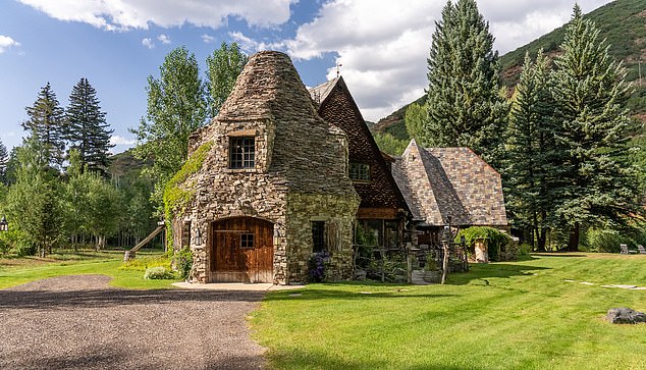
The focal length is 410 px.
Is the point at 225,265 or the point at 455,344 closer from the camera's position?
the point at 455,344

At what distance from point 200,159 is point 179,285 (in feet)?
19.4

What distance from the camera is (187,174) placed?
1944 cm

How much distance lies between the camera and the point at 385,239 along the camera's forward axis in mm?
23453

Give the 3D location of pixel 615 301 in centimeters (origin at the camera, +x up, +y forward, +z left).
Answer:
(-358, 1253, -903)

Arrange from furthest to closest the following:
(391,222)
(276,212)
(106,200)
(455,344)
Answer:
(106,200), (391,222), (276,212), (455,344)

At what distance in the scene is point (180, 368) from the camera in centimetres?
637

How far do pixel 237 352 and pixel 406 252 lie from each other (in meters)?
10.9

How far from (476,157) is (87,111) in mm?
60401

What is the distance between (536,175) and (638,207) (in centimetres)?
745

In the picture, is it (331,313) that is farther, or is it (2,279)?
(2,279)

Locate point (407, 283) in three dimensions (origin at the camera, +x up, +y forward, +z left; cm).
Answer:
(-401, 1648, -341)

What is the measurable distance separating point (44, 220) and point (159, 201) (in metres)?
9.04

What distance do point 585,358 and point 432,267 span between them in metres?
11.6

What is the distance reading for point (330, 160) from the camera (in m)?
18.7

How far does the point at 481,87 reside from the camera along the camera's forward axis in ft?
127

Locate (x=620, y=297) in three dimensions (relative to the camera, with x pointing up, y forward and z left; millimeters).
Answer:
(-3662, 13281, -9705)

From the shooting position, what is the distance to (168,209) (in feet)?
65.4

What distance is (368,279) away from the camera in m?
17.6

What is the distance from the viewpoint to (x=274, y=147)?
17.4 m

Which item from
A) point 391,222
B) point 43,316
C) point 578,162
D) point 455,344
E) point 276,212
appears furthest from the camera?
point 578,162

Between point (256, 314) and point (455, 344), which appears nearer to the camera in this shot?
point (455, 344)

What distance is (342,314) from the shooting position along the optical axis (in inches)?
400
